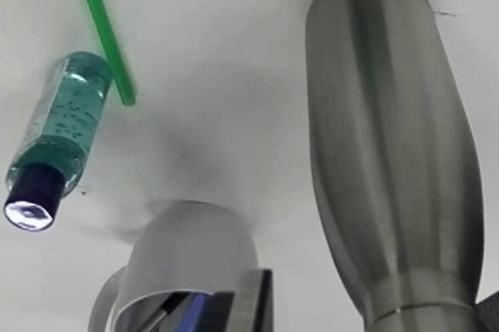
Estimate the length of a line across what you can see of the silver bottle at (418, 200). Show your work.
Physical size ~ 6.0 cm
Edges: (319, 215), (482, 192)
Size in pixels = sqrt((482 - 319)**2 + (215 - 192)**2) = 165 px
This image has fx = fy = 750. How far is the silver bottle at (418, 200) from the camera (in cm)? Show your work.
Depth = focal length * physical size / size in pixels = 750 * 6.0 / 165 = 27.3 cm
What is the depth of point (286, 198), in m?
0.531
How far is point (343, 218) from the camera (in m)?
0.264
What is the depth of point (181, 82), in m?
0.466
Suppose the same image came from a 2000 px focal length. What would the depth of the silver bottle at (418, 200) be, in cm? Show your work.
Depth = focal length * physical size / size in pixels = 2000 * 6.0 / 165 = 72.7 cm
